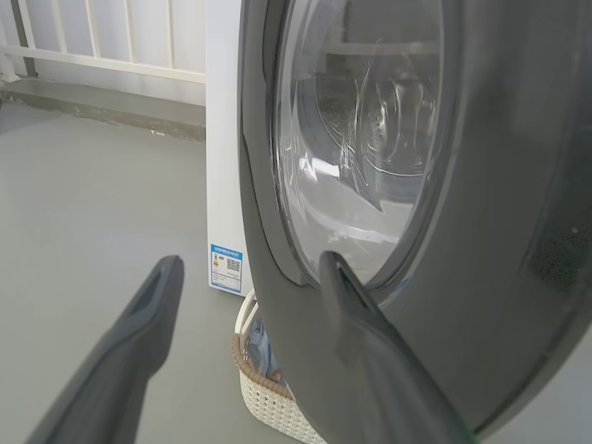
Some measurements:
Compared with the surface at column 263, row 391, is the surface at column 551, row 435 closer to the camera? Answer yes or no.

No

What depth does the camera see the surface at column 14, row 25 at? Round it.

About 4 feet

distance camera the surface at column 174, row 3
Round it.

About 4 feet

